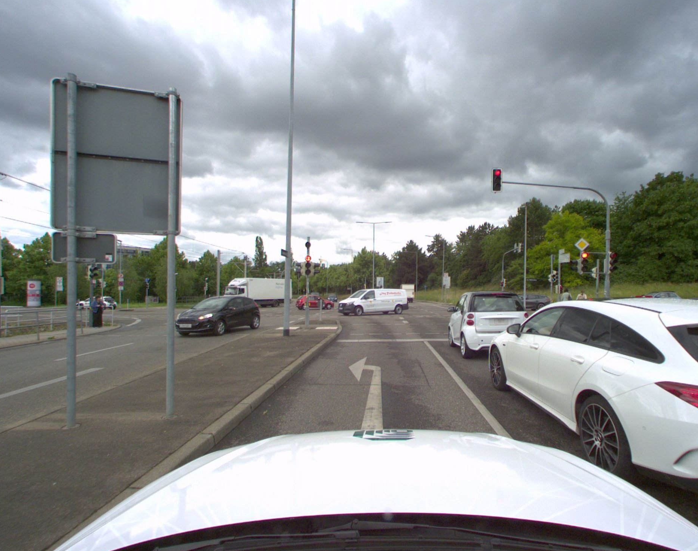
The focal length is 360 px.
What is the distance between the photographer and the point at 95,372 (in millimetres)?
7602

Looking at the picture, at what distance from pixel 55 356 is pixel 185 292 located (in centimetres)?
5947

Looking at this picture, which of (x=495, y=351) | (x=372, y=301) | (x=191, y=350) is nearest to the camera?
(x=495, y=351)

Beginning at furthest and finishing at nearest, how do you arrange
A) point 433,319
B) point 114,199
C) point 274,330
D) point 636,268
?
point 636,268 → point 433,319 → point 274,330 → point 114,199

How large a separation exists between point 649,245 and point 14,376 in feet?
210

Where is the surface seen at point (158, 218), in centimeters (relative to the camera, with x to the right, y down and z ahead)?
(-216, -64, 441)

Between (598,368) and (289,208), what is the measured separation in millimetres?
10585

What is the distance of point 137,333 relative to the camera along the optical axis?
609 inches

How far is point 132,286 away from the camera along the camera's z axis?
56936 mm

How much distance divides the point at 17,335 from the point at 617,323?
19689mm

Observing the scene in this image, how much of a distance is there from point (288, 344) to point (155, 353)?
11.1ft

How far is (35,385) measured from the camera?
6.70m

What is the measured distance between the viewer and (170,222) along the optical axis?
4363mm

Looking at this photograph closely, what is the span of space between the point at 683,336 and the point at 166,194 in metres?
5.12

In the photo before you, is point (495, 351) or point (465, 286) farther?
point (465, 286)

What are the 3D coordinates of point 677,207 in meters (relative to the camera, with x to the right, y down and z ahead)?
(44.54, -9.04, 46.34)

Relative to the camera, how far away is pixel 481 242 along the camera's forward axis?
67.6 m

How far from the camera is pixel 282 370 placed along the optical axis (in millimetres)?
6663

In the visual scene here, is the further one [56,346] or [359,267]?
[359,267]

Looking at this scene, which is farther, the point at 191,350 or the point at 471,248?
the point at 471,248

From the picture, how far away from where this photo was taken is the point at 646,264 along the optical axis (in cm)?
4738

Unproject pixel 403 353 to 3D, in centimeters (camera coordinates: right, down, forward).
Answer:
(139, 193, 895)

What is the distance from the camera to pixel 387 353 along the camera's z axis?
8.90 meters
